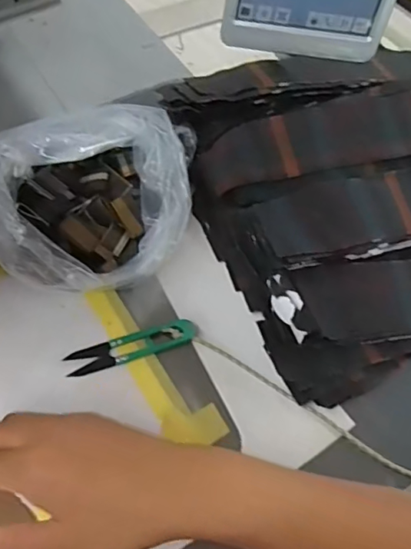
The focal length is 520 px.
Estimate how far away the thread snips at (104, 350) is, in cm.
40.9
